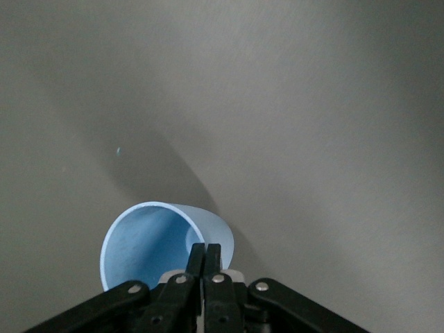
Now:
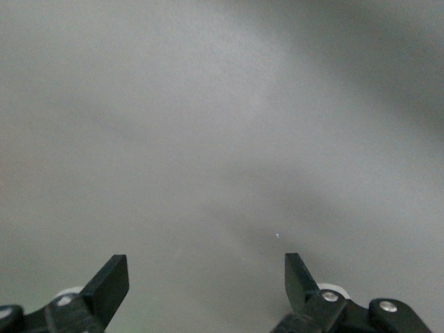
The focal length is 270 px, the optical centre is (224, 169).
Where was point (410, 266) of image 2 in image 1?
[279, 263]
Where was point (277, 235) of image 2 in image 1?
[118, 149]
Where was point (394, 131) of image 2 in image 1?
[333, 47]
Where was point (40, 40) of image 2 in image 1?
out of view
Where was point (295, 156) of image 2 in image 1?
[182, 32]
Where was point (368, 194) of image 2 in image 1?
[261, 133]
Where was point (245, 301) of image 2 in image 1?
[49, 228]
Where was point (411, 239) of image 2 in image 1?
[294, 225]
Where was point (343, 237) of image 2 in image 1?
[206, 186]
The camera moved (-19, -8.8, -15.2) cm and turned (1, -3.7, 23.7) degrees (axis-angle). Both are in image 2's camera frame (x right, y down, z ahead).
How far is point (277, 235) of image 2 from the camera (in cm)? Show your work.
In image 1: (118, 149)
Lens distortion: small
Without the rotation = (118, 149) rotated by (-1, 3.7, -23.7) degrees = (139, 194)
Disparity in x = 139 - 277 = -138 px
Pixels from centre = 139 - 224 = -85 px
Depth = (focal length * move right - pixels from centre * move ahead) / disparity = (270 * (-19) - (-85) * (-15.2)) / (-138) = (-5130 - 1292) / (-138) = -6422 / (-138) = 46.5 cm
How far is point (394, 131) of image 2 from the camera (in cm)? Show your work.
In image 1: (333, 47)
Lens distortion: small
Without the rotation = (333, 47) rotated by (-1, 3.7, -23.7) degrees = (293, 13)
Disparity in y = 13 - 131 = -118 px
Pixels from centre = 13 - 169 = -156 px
Depth = (focal length * move down - pixels from centre * move ahead) / disparity = (270 * (-8.8) - (-156) * (-15.2)) / (-118) = (-2376 - 2371.2) / (-118) = -4747.2 / (-118) = 40.2 cm
